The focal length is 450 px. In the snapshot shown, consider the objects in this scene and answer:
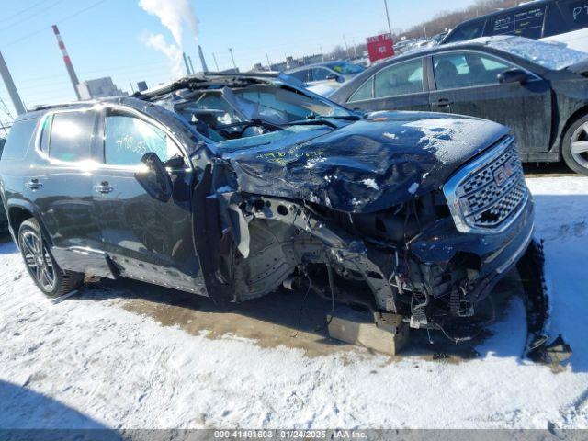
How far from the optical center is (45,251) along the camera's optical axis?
15.8 feet

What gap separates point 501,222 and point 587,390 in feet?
3.20

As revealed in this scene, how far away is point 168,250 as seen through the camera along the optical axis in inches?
134

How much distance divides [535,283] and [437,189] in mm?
1139

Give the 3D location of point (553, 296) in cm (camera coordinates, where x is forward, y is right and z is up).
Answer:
(308, 177, -52)

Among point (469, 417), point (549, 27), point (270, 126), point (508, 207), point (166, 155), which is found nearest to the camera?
point (469, 417)

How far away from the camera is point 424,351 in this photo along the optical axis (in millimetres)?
2912

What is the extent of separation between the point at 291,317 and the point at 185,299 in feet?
4.15

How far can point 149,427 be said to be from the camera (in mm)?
2723

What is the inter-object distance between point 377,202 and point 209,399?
164cm

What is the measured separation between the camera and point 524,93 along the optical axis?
5176mm

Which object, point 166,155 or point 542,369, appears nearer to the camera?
point 542,369

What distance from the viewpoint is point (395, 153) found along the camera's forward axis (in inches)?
104

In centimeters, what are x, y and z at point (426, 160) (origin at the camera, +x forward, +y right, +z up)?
(254, 75, 34)

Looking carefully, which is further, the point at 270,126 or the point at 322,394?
the point at 270,126

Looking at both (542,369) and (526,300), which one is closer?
(542,369)

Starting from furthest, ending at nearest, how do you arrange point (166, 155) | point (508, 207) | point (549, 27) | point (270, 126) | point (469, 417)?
point (549, 27) > point (270, 126) > point (166, 155) > point (508, 207) > point (469, 417)

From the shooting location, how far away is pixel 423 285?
2.49 meters

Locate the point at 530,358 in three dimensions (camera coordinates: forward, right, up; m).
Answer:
(2.62, 1.37, -0.80)

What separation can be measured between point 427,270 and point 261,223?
1.09 meters

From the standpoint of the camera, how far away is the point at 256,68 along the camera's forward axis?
27953 millimetres

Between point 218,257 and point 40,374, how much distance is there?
1.76 metres

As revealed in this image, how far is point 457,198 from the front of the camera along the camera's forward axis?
8.11ft
